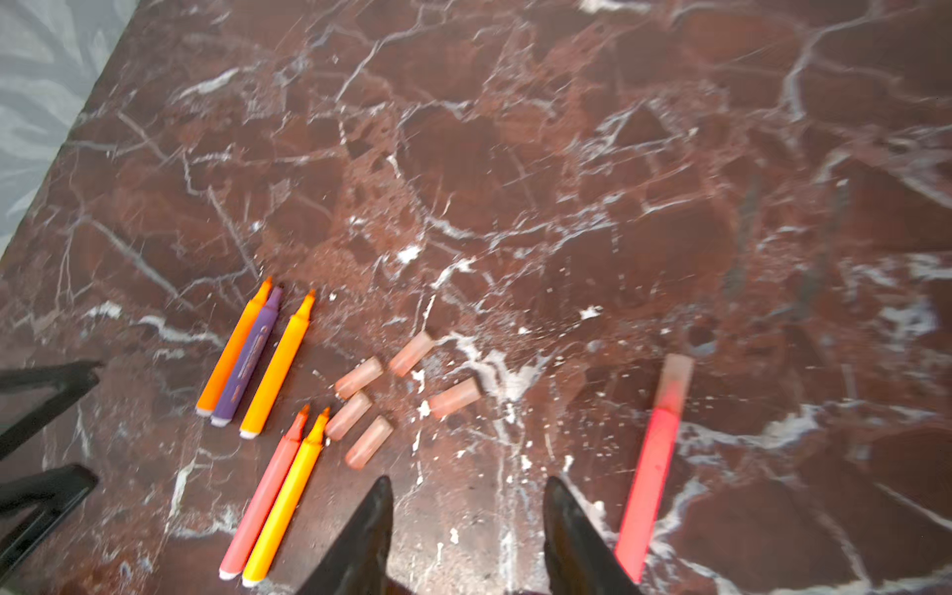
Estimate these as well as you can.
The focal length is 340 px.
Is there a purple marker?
yes, on the left
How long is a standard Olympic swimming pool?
An Olympic swimming pool is 50 metres long.
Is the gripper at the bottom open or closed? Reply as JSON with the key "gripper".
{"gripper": "open"}
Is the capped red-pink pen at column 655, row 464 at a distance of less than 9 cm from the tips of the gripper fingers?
No
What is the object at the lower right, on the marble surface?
a pink-red marker with a clear cap
